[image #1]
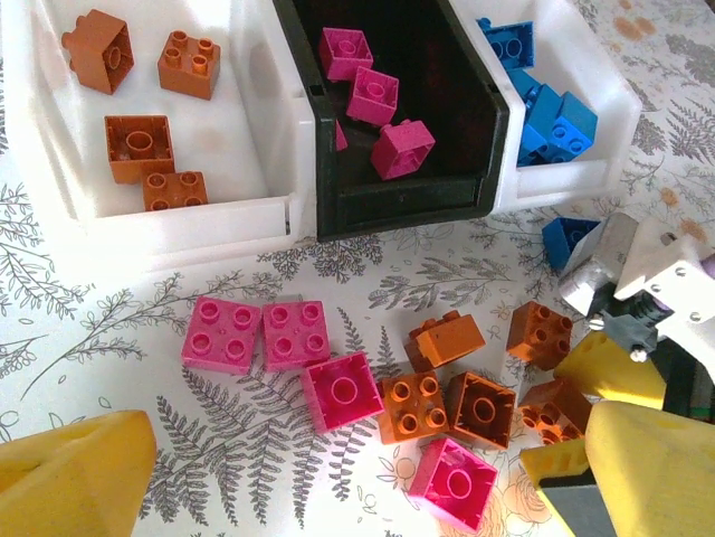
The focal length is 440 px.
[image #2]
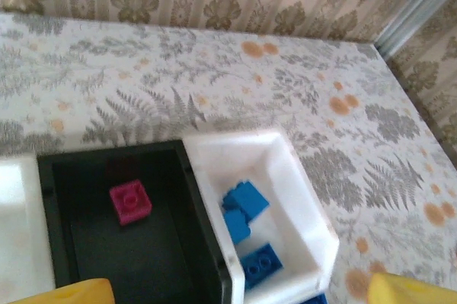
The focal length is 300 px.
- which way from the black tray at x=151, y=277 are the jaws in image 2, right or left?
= right
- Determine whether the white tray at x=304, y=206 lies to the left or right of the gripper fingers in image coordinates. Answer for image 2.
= right
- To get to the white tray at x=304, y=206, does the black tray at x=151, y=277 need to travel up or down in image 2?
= up
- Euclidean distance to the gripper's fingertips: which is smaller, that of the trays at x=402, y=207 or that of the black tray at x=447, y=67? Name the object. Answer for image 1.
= trays
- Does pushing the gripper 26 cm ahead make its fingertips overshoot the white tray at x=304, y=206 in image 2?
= yep
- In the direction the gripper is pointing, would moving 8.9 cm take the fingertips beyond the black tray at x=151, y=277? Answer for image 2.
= nope
